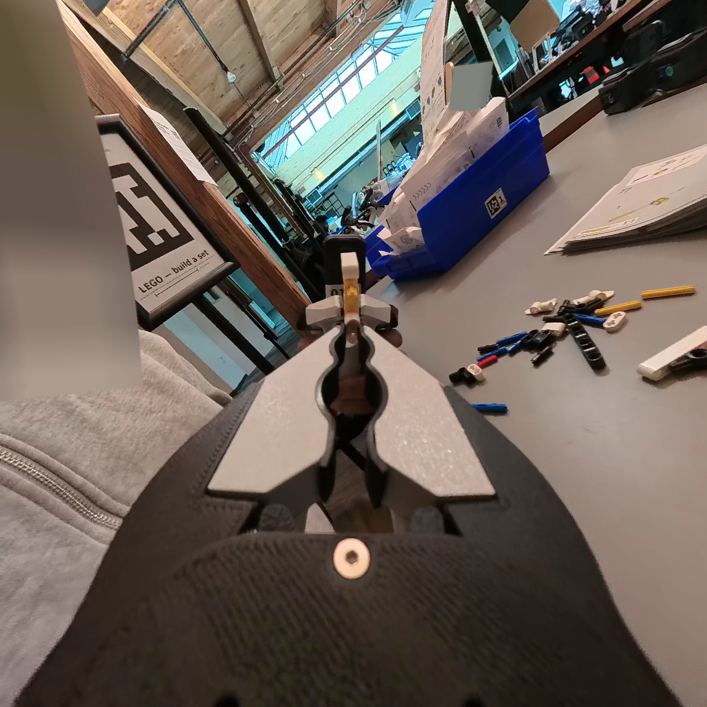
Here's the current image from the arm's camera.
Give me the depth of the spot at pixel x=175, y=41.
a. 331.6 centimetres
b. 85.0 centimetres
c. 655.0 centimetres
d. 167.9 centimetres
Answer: a. 331.6 centimetres
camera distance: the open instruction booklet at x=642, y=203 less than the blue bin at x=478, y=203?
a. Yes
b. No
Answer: a. Yes
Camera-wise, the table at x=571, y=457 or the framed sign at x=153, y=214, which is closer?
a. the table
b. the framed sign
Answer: a. the table
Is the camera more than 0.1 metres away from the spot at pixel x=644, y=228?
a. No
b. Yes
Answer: b. Yes
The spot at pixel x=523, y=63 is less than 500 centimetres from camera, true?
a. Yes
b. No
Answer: a. Yes
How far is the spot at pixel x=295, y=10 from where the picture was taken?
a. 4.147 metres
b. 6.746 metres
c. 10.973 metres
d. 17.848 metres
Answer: a. 4.147 metres
